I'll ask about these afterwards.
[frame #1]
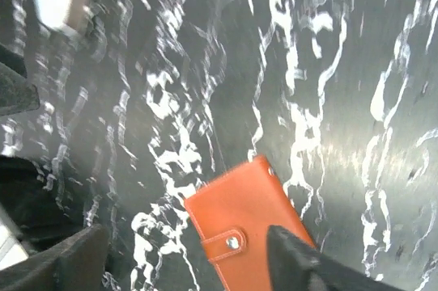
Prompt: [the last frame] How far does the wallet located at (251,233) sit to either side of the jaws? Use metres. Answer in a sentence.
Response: The off-center distance of the wallet located at (251,233) from the gripper centerline is 0.047 meters to the right.

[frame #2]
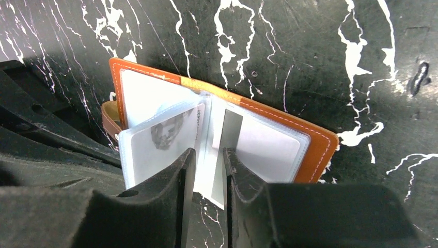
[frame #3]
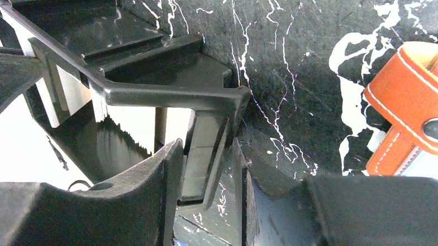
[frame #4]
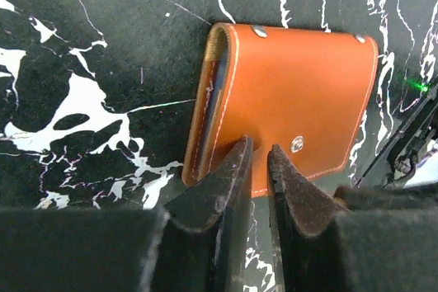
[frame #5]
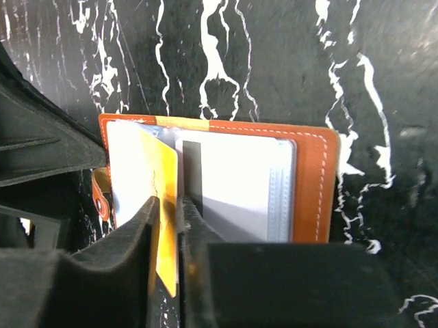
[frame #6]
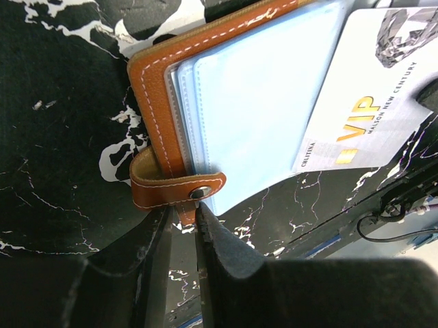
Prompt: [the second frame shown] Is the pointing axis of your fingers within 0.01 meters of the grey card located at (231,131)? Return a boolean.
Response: false

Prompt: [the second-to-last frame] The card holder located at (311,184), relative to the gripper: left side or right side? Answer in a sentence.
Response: To center on the card holder located at (311,184), the arm must translate right.

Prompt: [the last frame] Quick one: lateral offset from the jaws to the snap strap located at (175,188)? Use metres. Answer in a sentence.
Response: I need to move sideways to line up with the snap strap located at (175,188), and the move is 0.002 meters to the left.

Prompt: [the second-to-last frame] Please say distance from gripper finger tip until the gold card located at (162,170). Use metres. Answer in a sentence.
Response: The distance from the fingertips to the gold card located at (162,170) is 0.017 meters.

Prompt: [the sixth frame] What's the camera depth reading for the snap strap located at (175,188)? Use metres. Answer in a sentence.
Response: The distance between the lens and the snap strap located at (175,188) is 0.117 meters.

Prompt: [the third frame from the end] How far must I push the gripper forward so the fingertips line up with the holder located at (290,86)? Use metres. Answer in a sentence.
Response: The approach-axis offset between the TCP and the holder located at (290,86) is 0.022 meters.

